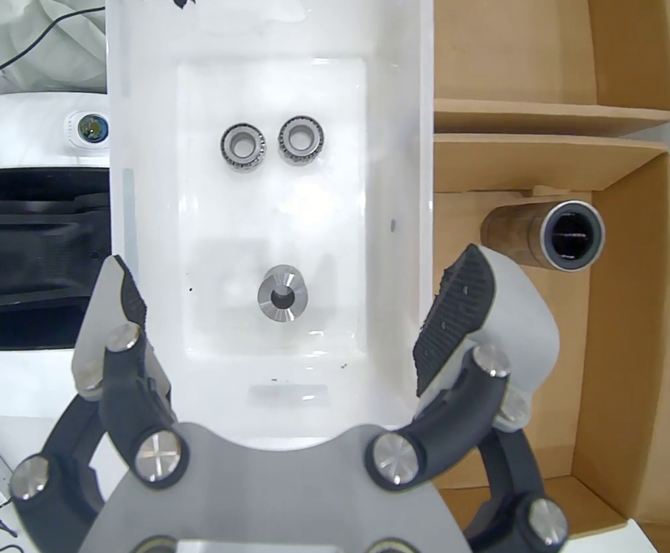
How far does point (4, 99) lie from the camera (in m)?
0.41

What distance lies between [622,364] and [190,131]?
425 mm

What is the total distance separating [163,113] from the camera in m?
0.24

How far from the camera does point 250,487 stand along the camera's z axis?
57mm

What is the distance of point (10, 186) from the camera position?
456 millimetres

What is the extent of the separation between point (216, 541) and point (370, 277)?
248 mm

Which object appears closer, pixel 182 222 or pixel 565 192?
pixel 182 222

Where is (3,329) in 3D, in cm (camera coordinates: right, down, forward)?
(-58.0, 10.1, 47.2)

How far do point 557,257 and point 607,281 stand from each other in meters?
0.11

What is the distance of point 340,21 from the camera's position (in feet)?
0.70

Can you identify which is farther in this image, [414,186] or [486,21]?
[486,21]

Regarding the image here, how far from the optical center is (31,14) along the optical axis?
347mm

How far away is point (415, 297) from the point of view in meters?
0.21

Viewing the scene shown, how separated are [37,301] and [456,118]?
0.71m

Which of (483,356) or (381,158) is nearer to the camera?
(483,356)

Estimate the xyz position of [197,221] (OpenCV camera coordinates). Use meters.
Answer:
(-0.123, -0.049, 0.263)

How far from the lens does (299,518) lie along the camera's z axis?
0.06 m

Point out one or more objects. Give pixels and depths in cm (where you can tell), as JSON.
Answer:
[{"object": "clear plastic bin", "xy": [427, 104]}, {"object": "small metal bushing", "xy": [282, 296], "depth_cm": 23.4}]
